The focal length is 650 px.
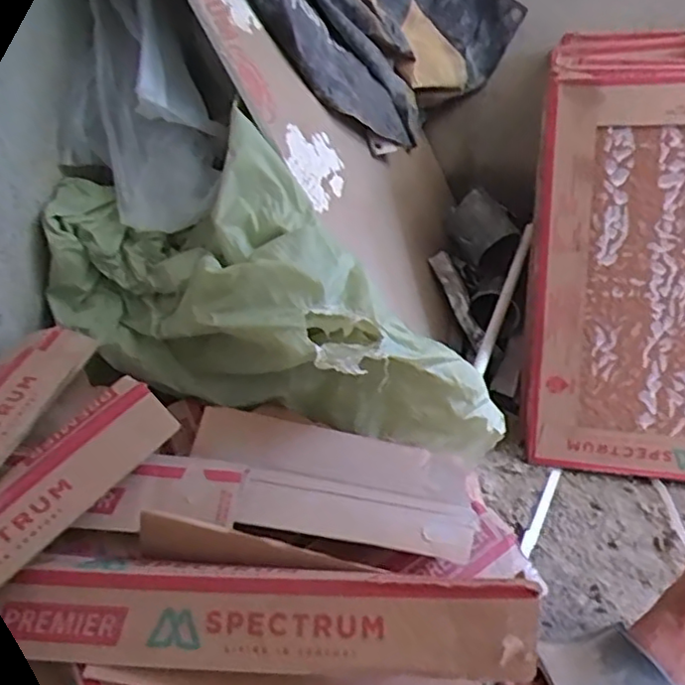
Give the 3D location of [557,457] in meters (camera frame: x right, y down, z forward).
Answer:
(0.294, 0.157, 0.891)

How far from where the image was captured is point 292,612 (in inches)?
17.85

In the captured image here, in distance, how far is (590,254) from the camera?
860 millimetres

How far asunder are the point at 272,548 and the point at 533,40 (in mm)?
1126

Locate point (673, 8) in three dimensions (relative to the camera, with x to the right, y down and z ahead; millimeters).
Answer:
(583, -588, 1146)

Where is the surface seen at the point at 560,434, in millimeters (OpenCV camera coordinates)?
(296, 125, 886)

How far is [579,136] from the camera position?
85.2 centimetres

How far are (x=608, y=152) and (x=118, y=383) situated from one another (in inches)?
26.36

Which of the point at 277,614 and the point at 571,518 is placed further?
the point at 571,518

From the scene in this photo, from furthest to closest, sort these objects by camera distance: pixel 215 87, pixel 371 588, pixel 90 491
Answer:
1. pixel 215 87
2. pixel 90 491
3. pixel 371 588

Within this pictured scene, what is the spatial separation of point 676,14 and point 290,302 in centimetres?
97.4

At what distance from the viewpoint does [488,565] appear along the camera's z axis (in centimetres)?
58.2

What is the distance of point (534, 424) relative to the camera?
90.3 centimetres

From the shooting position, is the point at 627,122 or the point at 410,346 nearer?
the point at 410,346

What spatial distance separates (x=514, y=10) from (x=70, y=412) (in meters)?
1.089

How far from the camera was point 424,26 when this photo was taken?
1.231 m

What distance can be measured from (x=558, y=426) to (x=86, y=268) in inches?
25.01

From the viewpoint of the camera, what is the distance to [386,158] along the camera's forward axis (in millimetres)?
1067

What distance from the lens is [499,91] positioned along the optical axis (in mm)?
1294

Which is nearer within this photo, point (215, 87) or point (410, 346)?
point (410, 346)

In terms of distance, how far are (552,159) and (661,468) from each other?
1.421 ft

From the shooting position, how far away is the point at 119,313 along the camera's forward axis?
30.22 inches

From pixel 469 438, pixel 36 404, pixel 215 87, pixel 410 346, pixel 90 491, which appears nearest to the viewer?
pixel 90 491
